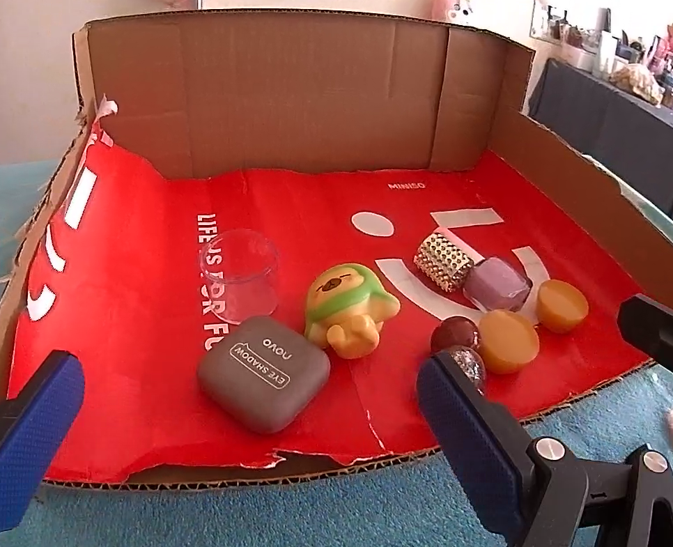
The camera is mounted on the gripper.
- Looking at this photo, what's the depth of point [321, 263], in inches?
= 10.4
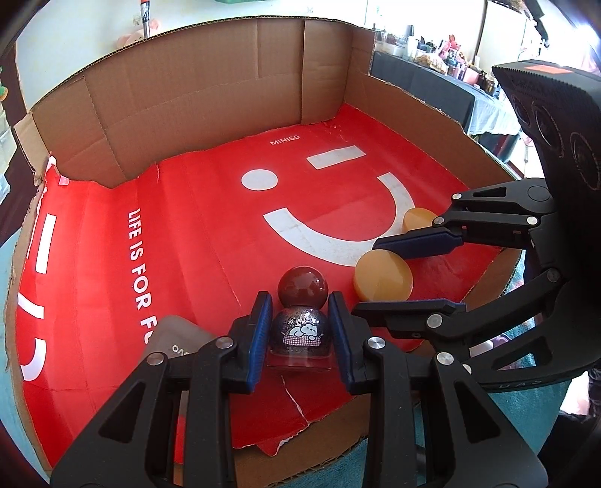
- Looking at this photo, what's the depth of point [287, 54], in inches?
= 7.1
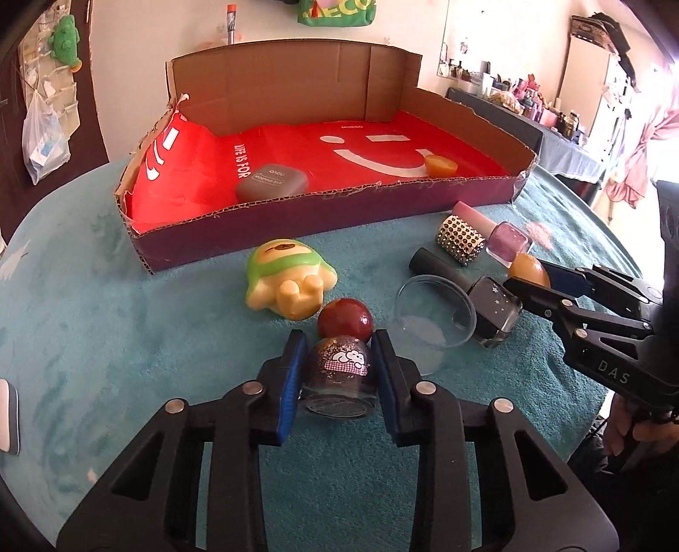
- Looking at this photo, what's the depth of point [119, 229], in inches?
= 7.0
